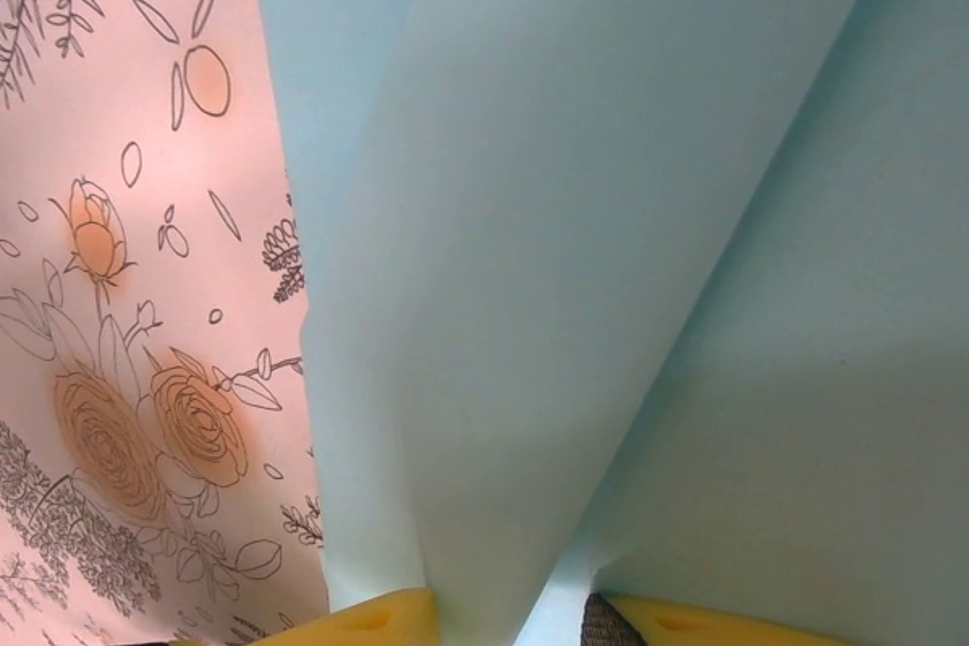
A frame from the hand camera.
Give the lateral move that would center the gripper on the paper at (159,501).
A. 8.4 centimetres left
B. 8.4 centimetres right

A

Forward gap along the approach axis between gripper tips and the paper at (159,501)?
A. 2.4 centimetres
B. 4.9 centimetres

B

